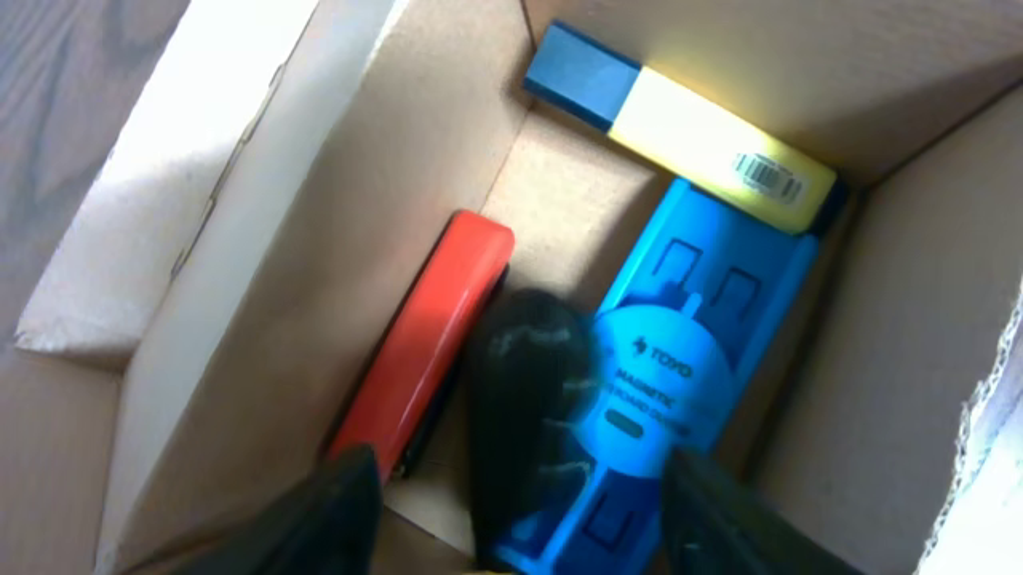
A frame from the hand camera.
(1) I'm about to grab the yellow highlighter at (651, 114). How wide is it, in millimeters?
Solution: 24 mm.
